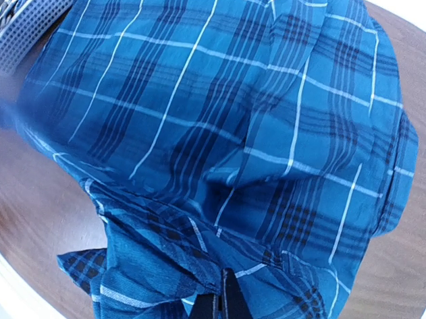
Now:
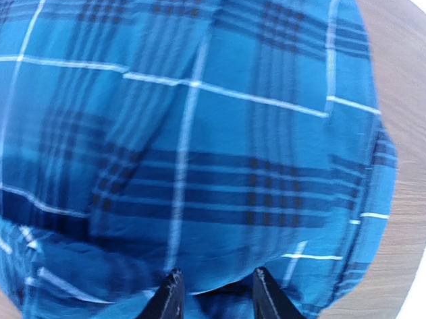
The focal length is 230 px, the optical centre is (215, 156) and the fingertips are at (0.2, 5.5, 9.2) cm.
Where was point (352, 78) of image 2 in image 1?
[387, 86]
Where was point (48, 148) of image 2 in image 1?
[214, 96]
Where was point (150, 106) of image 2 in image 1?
[283, 82]
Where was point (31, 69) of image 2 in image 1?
[202, 55]
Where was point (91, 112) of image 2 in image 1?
[246, 82]
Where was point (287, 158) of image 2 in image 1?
[348, 117]
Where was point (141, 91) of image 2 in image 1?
[278, 75]
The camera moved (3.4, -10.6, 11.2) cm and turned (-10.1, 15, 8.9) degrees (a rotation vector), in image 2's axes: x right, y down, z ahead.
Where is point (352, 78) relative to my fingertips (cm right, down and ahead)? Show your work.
Same point in image 1: (387, 86)
Lens distortion: too large to triangulate
Depth ≈ 15.2 cm
Right of the camera ≈ 10.9 cm
Down from the camera ≈ -6.2 cm
From the fingertips = (right, down, depth) − fingertips = (10.9, -6.2, 15.2) − (0.2, 5.5, 9.2) = (10.7, -11.7, 6.0) cm
Between the fingers? no
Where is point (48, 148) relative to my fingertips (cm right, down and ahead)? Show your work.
Same point in image 1: (214, 96)
Lens distortion: noticeable, but triangulation still works here
With the camera's turn undone = (214, 96) rotated by (10.1, -15, -8.9) degrees = (136, 52)
Parallax in y = 52 − 148 = -96 px
Pixels from centre = 52 − 156 = -104 px
Depth = (focal length × move down − pixels from centre × move ahead) ÷ parallax = (230 × (-10.6) − (-104) × 11.2) ÷ (-96) = (-2438 − (-1164.8)) ÷ (-96) = -1273.2 ÷ (-96) = 13.3 cm
Right of the camera ≈ -11.9 cm
Down from the camera ≈ -0.6 cm
From the fingertips = (right, down, depth) − fingertips = (-11.9, -0.6, 13.3) − (0.2, 5.5, 9.2) = (-12.1, -6.1, 4.1) cm
Between the fingers? no
